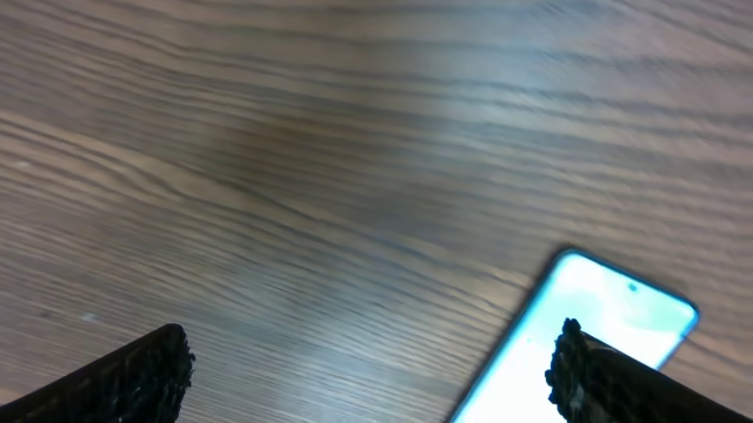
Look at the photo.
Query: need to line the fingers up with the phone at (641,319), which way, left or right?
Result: Right.
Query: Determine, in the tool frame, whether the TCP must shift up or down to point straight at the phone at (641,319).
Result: Down.
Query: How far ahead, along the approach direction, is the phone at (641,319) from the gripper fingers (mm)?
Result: 70 mm.
